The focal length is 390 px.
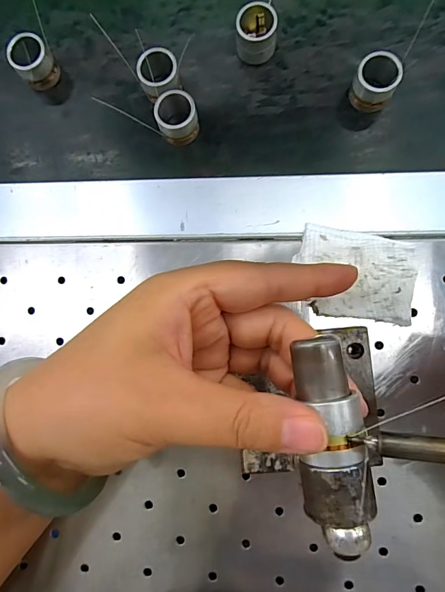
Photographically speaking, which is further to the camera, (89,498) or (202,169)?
(202,169)

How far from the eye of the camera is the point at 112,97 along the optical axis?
10.26 inches

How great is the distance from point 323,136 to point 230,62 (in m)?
0.08

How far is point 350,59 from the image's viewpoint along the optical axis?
0.25m

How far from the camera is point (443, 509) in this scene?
22.4 centimetres

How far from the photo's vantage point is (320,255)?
9.00 inches

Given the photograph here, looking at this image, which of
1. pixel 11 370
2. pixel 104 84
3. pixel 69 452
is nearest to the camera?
pixel 69 452

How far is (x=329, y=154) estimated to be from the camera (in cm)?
24.6

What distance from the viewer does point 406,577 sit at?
22.4 cm

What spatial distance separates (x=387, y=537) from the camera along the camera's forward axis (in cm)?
22.6

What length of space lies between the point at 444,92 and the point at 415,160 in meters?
0.05

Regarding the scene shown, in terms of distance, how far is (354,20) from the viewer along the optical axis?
0.823ft

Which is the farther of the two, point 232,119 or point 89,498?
point 232,119

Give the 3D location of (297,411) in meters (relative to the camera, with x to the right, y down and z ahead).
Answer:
(0.025, 0.039, 0.132)

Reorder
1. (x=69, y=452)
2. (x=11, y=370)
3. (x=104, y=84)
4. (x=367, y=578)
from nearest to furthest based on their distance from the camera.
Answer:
(x=69, y=452), (x=11, y=370), (x=367, y=578), (x=104, y=84)

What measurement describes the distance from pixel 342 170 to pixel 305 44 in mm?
87

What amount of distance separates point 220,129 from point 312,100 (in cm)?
6.1

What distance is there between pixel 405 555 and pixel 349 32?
12.62 inches

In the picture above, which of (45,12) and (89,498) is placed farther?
(45,12)

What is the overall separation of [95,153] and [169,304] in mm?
161

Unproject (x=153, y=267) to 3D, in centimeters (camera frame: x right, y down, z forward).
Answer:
(-4.4, -1.8, 24.3)

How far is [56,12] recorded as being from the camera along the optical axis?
26.5cm

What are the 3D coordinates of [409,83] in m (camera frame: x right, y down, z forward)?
(0.116, -0.133, 0.244)
